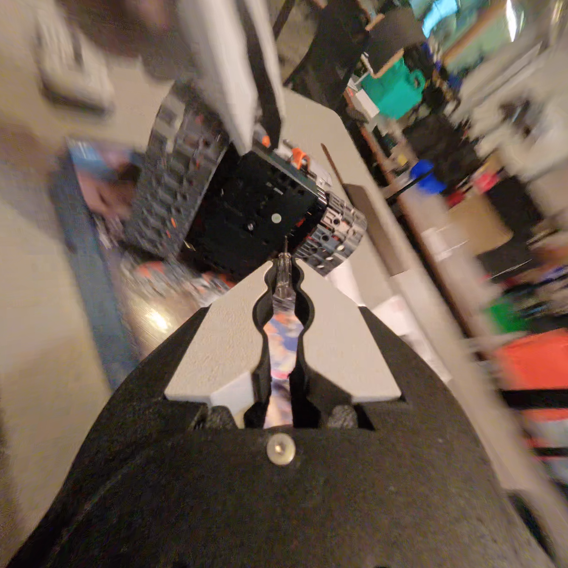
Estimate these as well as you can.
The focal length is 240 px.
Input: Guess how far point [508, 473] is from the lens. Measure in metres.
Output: approx. 0.487 m
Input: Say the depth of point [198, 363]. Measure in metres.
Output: approx. 0.071 m
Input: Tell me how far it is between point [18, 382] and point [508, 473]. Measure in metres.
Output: approx. 0.786 m
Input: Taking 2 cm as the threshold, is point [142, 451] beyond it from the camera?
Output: yes
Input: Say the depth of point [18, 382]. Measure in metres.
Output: approx. 0.180 m
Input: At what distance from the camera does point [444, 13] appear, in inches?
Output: approx. 193.6 in
